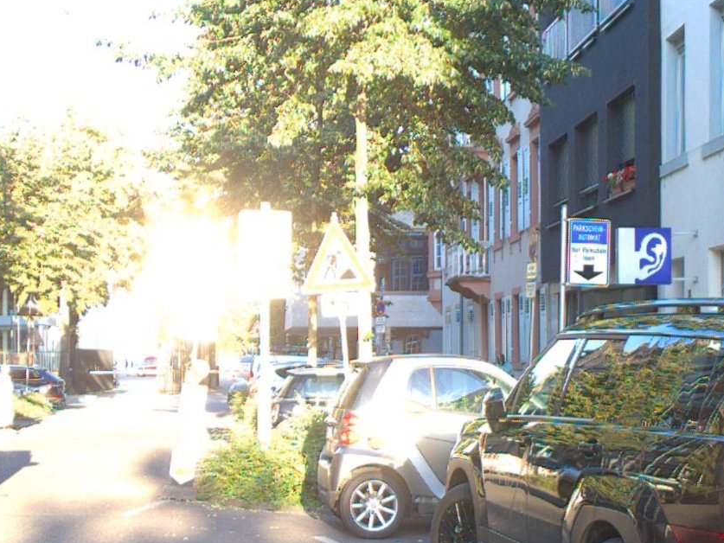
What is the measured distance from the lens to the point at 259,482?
1501cm

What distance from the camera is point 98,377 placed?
73.7 metres

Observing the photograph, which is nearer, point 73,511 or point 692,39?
point 73,511

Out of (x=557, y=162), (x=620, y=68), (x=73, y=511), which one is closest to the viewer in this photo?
(x=73, y=511)

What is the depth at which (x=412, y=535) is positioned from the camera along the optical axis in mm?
12141

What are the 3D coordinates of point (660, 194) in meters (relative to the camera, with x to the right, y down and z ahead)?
(4.84, -1.20, 22.76)

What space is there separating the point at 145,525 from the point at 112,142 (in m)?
56.3

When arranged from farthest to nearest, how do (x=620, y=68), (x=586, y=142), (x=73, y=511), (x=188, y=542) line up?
(x=586, y=142), (x=620, y=68), (x=73, y=511), (x=188, y=542)

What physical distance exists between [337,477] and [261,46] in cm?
795

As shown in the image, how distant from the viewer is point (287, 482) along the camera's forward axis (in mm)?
14864

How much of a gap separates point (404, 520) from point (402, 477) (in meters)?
0.41

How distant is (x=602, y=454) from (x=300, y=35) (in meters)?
11.8

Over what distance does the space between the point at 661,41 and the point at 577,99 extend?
497 cm

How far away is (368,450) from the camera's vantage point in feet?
39.7

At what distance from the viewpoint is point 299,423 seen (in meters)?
17.8

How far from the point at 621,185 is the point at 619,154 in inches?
45.5

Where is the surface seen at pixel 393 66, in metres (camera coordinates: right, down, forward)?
(0.35, -2.20, 15.91)

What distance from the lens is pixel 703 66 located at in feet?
68.3

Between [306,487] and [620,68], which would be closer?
[306,487]

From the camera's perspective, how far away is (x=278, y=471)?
15.0 meters

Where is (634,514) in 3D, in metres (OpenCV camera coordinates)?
(1.18, 1.00, 5.97)

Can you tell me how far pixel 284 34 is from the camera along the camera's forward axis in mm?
16734
